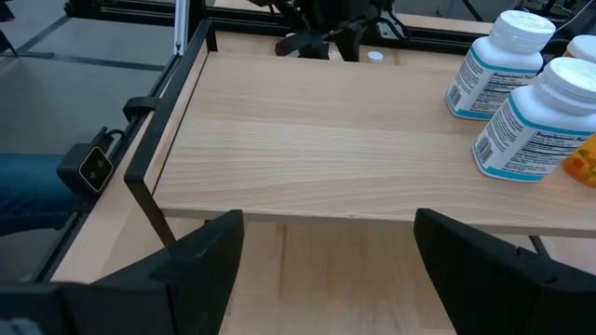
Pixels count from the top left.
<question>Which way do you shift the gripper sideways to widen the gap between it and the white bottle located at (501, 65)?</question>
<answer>Left</answer>
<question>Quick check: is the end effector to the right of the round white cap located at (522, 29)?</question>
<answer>No</answer>
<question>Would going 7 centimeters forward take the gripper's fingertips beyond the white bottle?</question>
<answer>No</answer>
